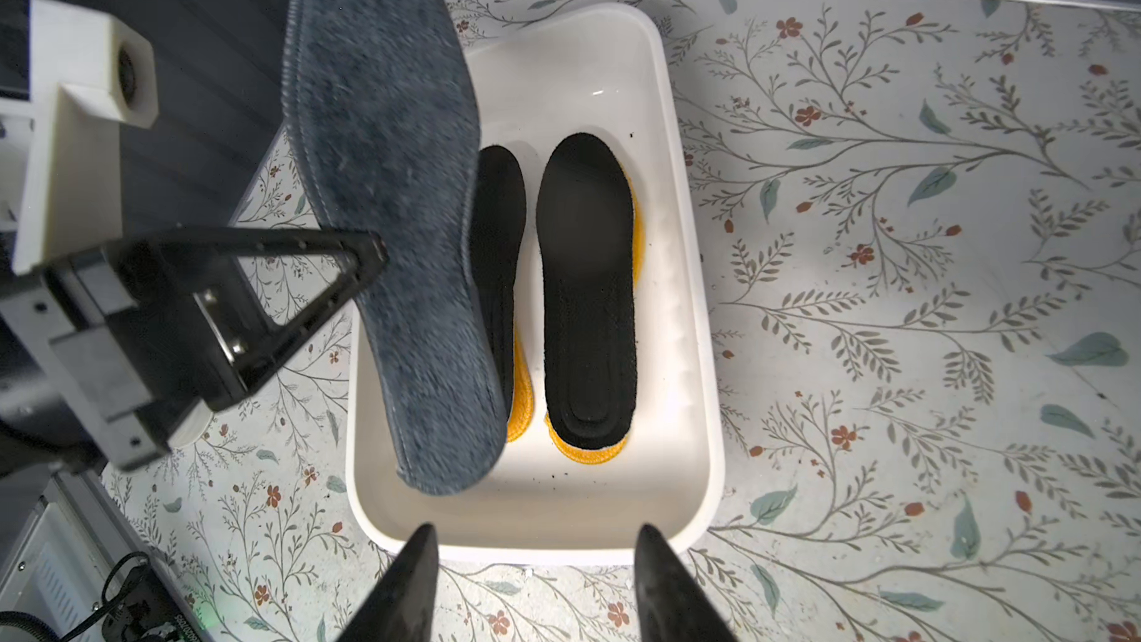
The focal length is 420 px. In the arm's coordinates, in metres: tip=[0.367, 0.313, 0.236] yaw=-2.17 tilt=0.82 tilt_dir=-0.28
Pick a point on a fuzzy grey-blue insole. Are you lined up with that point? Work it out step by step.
Fuzzy grey-blue insole: at (387, 202)
Where the gripper would land if lowered vertically: (643, 484)
Gap right in the picture ~ -0.093 m
Gap up in the picture ~ 0.124 m
Picture right, in the arm's axes = (cos(yaw), sin(yaw)) = (cos(-2.17), sin(-2.17)) = (-0.564, -0.826)
Picture up, in the arm's axes = (-sin(yaw), cos(yaw)) = (0.826, -0.564)
Move = gap right * picture right + gap up * picture up = -0.093 * (-0.564, -0.826) + 0.124 * (0.826, -0.564) = (0.155, 0.007) m
Goal = tip + move = (0.367, 0.313) + (0.155, 0.007) = (0.522, 0.320) m
Length of the move = sqrt(0.155**2 + 0.007**2) = 0.155 m
Lined up (within 0.02 m)? 0.155 >= 0.02, so no
